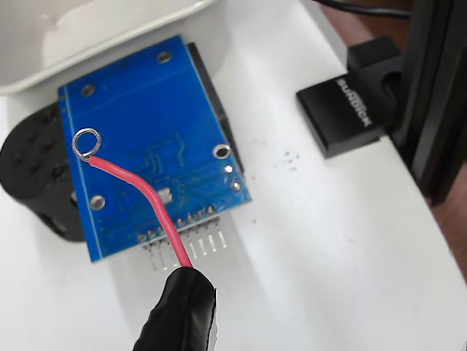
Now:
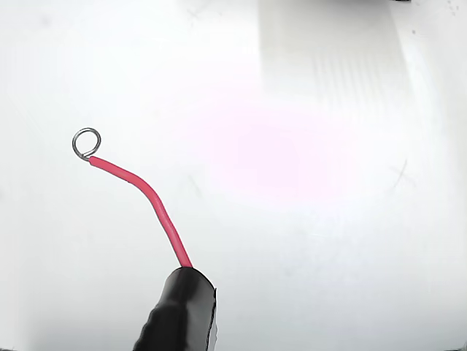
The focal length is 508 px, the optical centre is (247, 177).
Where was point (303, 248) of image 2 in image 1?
out of view
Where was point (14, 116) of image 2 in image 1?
out of view
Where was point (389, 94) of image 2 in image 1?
[247, 310]
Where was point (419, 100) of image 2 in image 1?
[279, 302]
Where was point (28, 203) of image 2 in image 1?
out of view
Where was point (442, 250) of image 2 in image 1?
out of view
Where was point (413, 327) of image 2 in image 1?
out of view
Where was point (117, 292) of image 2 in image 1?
out of view
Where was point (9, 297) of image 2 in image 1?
out of view
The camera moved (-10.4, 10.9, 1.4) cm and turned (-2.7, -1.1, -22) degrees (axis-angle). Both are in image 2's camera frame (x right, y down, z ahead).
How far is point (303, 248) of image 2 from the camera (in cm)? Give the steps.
In image 1: out of view, so can't triangulate
Depth ≈ 24.0 cm
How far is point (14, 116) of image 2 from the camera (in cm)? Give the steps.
In image 1: out of view, so can't triangulate
Depth ≈ 27.1 cm
